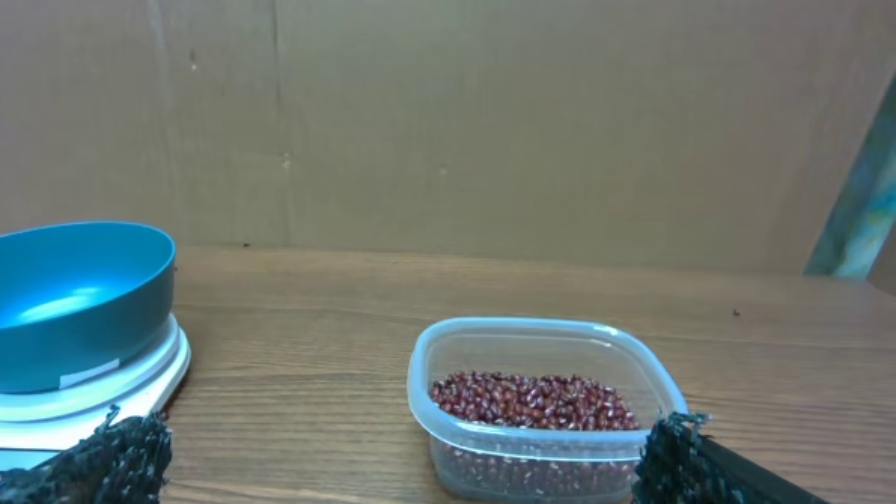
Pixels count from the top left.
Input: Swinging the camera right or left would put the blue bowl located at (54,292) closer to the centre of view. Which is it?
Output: left
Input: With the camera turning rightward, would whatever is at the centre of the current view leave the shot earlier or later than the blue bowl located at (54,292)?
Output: later
